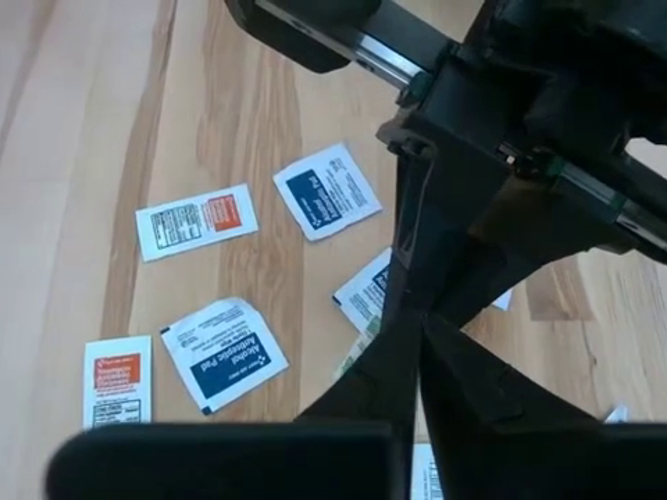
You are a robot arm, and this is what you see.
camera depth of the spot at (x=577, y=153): 11.2 centimeters
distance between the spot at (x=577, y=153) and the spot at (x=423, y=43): 5.1 centimeters
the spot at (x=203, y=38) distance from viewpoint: 30.8 centimeters
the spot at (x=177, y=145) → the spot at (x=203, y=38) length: 8.2 centimeters
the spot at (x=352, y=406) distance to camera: 6.2 centimeters
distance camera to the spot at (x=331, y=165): 28.0 centimeters
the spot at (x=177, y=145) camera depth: 28.1 centimeters
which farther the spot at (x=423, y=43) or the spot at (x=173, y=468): the spot at (x=423, y=43)
